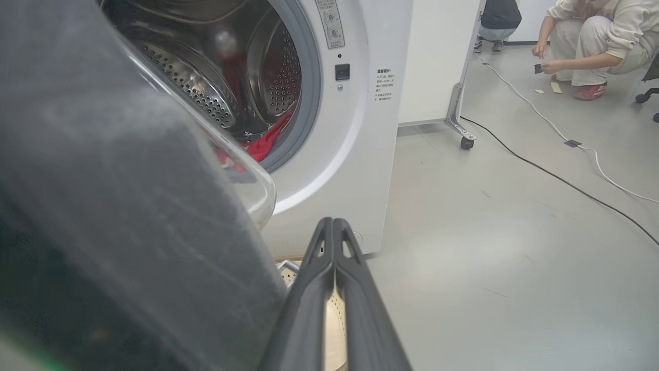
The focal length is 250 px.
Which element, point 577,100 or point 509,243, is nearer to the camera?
point 509,243

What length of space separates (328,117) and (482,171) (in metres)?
0.835

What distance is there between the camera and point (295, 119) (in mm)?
401

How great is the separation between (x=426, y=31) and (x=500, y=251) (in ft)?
2.603

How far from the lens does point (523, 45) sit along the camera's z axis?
2573 mm

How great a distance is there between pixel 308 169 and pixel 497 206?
0.706m

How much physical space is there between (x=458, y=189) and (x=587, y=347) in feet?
1.774

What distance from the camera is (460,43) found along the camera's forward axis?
0.949 m

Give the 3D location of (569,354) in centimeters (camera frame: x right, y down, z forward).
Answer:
(47.9, 30.9, 48.2)

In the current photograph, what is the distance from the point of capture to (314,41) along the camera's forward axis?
337mm

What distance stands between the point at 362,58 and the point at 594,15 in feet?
6.578

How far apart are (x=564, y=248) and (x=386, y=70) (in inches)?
29.20

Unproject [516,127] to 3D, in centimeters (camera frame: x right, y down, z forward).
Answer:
(96.0, -38.1, 127.7)

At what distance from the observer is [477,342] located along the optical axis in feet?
1.677

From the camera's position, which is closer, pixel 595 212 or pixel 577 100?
pixel 595 212

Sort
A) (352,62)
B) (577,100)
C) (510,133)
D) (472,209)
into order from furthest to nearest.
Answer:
(577,100) → (510,133) → (472,209) → (352,62)

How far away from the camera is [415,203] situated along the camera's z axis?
0.852 m

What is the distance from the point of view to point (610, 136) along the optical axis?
1.201m

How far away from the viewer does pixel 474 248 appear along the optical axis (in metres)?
0.700

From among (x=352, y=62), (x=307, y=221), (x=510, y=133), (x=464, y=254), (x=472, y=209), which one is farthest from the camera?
(x=510, y=133)

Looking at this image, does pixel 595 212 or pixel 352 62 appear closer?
pixel 352 62

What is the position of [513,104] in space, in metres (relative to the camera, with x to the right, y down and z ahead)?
(1.118, -0.595, 1.512)

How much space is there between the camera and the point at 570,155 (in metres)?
1.070
